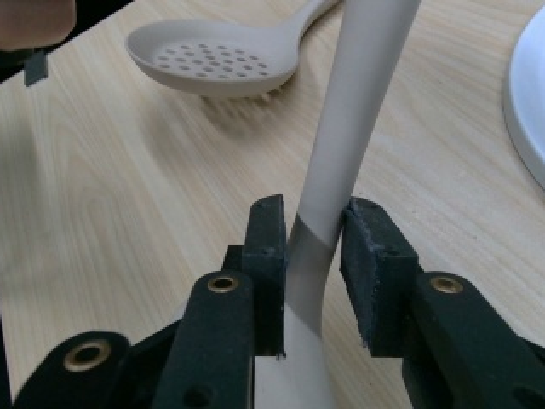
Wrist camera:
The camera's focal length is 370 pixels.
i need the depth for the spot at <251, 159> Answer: 8.5 inches
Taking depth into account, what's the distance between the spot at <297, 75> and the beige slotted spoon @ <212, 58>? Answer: 2.2 inches
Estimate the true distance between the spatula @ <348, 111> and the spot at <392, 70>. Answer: 0.5 inches
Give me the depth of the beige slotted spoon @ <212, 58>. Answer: 9.5 inches
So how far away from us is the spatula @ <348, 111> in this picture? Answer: 3.0 inches
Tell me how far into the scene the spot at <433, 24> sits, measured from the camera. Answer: 9.0 inches
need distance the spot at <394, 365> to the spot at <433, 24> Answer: 8.0 inches
